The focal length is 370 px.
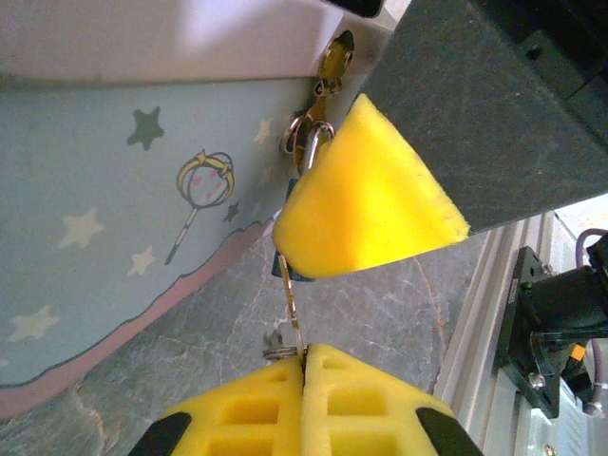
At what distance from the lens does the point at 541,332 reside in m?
0.340

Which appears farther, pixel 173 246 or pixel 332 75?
pixel 332 75

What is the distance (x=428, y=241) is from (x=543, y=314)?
345 mm

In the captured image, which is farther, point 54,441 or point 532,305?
point 532,305

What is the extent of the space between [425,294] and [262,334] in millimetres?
152

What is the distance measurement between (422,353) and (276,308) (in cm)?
11.8

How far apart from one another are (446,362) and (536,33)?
246 mm

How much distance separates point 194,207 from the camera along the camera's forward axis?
2.85 inches

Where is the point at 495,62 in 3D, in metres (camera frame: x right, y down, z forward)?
(0.033, -0.028, 0.063)

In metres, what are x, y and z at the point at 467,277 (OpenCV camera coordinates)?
(0.154, 0.045, 0.339)

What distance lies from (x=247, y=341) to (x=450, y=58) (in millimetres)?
151

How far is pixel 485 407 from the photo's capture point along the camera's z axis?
0.270 metres

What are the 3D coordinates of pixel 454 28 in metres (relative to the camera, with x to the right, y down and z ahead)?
(0.027, -0.035, 0.065)

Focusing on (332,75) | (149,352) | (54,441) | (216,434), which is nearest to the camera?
(216,434)

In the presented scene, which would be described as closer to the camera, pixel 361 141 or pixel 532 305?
pixel 361 141

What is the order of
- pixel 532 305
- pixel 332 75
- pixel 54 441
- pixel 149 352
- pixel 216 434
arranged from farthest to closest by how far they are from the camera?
1. pixel 532 305
2. pixel 149 352
3. pixel 54 441
4. pixel 332 75
5. pixel 216 434

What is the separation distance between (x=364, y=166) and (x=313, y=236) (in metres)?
0.018

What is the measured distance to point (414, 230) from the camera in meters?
0.072

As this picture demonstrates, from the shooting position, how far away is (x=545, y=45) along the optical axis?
67mm

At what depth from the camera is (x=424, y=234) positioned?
71 millimetres

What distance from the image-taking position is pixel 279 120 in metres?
0.087

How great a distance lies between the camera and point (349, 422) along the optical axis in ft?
0.191

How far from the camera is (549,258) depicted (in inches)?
19.29
